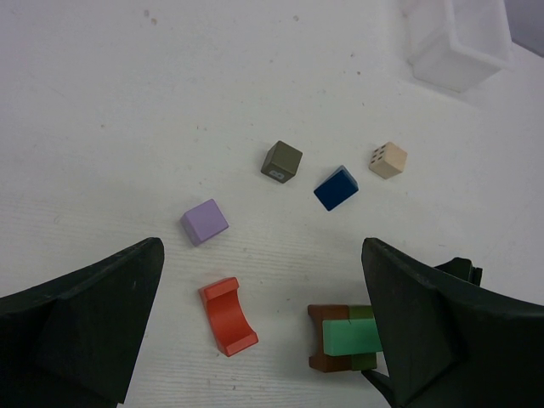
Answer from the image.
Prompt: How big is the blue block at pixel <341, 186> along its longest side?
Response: 44 millimetres

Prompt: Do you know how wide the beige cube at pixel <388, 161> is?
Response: 40 millimetres

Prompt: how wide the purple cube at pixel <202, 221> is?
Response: 36 millimetres

